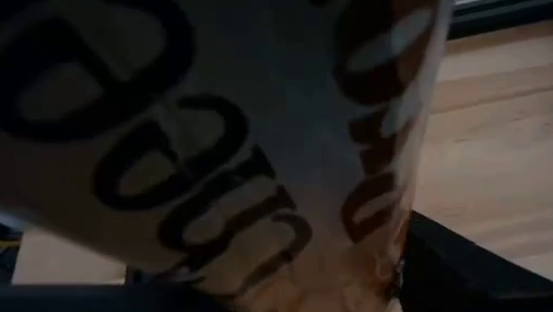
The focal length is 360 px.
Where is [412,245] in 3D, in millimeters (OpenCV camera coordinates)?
(32, 21, 80)

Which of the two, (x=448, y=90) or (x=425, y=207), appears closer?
(x=425, y=207)

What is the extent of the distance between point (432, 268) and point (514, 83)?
246 millimetres

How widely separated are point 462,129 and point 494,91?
4.1cm

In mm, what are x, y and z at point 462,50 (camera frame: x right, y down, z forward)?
(150, -85, 273)

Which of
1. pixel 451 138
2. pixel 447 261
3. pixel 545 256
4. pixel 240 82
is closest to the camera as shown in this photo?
pixel 240 82

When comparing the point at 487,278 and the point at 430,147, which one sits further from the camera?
the point at 430,147

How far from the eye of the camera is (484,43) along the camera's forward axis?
0.889ft

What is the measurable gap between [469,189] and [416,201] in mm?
36

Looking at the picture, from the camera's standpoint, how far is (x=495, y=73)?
25.8cm

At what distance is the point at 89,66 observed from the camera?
38mm

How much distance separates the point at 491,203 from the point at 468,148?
0.136 feet

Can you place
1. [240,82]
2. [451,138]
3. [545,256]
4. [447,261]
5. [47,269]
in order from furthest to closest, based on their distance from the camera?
[47,269] → [451,138] → [545,256] → [447,261] → [240,82]

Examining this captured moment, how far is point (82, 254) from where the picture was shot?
27.5cm

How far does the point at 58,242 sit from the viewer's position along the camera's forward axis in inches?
11.32

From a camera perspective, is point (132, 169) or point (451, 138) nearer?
point (132, 169)

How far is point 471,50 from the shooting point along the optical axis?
27.1 cm

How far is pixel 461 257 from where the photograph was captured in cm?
6.6

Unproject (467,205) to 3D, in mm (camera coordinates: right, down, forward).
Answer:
(128, 33, 226)

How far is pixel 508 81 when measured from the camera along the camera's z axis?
253mm

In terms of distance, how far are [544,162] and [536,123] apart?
3.0cm

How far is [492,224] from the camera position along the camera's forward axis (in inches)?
8.55

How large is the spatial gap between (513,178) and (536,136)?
0.124ft
